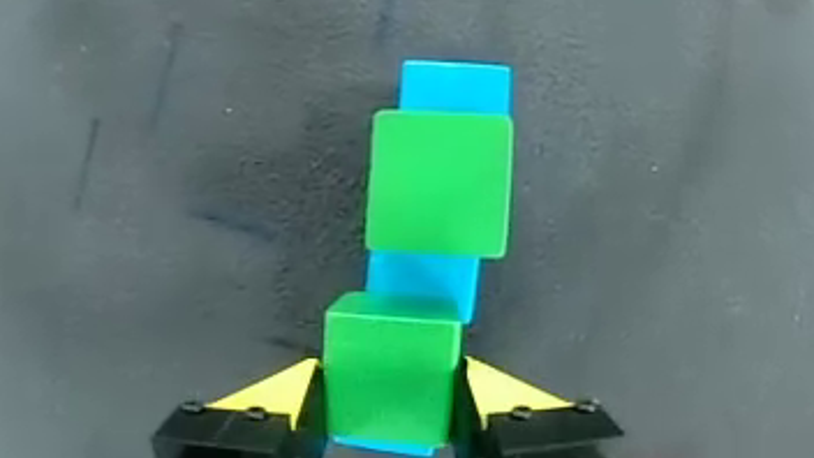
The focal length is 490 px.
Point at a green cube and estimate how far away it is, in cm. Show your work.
Pixel: (440, 165)
Opposite edges: (371, 178), (509, 187)
Span in pixels = sqrt((509 - 371)**2 + (187 - 178)**2) = 138 px
Real span ~ 3.0 cm
Depth = focal length * real span / span in pixels = 490 * 3.0 / 138 = 10.7 cm
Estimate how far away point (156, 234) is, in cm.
17.6
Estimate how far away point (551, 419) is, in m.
0.078
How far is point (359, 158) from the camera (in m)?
0.167
